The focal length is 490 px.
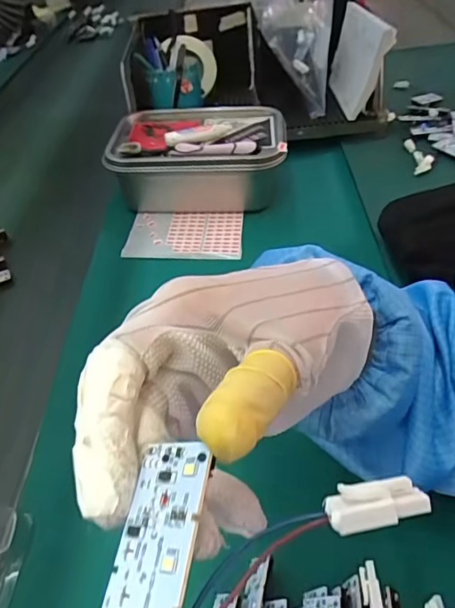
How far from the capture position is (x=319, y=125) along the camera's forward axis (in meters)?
0.77

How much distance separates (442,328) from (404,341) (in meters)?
0.11

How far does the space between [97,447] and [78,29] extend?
1.56 meters

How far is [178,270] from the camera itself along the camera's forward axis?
0.61 m

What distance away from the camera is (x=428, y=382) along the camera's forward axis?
30.3cm

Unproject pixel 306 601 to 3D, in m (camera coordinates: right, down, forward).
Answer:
(0.050, 0.189, 0.311)

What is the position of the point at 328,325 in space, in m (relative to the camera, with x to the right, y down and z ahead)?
(0.039, 0.008, 0.187)

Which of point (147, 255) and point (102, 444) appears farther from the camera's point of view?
point (147, 255)

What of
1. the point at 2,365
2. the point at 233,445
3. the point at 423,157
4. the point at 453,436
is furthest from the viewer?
the point at 423,157

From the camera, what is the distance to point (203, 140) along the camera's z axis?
2.075 feet

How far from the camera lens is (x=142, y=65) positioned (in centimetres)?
73.9

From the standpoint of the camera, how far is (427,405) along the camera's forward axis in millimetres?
303

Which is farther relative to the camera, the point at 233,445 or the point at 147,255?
the point at 147,255

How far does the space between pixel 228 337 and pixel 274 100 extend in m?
0.94

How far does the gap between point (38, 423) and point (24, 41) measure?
1.26 metres

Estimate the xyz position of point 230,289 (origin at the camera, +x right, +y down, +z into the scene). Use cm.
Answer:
(0.1, -0.5, 18.3)

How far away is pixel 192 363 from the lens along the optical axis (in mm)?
170

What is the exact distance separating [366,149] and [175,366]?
2.261 ft

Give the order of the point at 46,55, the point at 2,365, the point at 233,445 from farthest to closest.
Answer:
1. the point at 46,55
2. the point at 2,365
3. the point at 233,445

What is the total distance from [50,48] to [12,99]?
370mm

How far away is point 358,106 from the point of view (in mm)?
757

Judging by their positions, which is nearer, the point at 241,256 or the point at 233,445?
the point at 233,445

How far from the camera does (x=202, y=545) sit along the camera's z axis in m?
0.14
